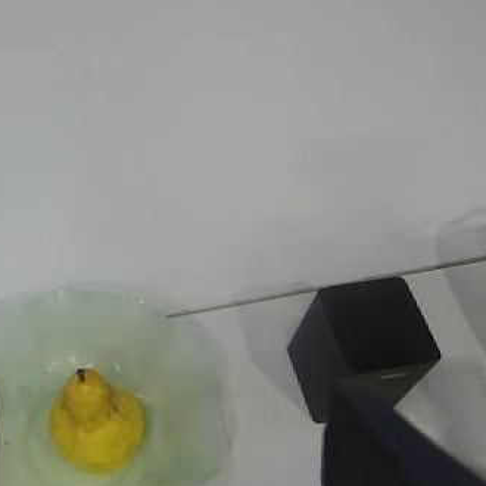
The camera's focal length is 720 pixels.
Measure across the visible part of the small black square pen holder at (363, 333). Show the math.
Physical size ≈ 12.0 cm
Opposite edges: (292, 362), (428, 330)
Apparent size = √((428 − 292)² + (362 − 330)²) = 140 px
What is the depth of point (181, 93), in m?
0.821
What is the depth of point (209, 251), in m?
0.704
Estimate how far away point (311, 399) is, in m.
0.609
